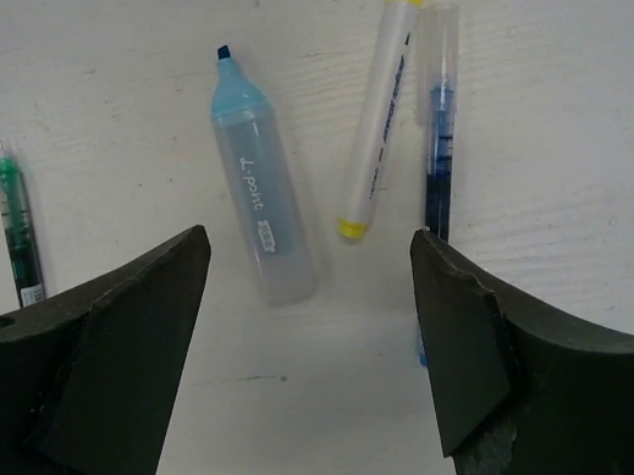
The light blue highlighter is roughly 26 millimetres across.
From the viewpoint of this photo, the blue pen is 185 millimetres away.
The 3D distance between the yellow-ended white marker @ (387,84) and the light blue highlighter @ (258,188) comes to 65 millimetres.
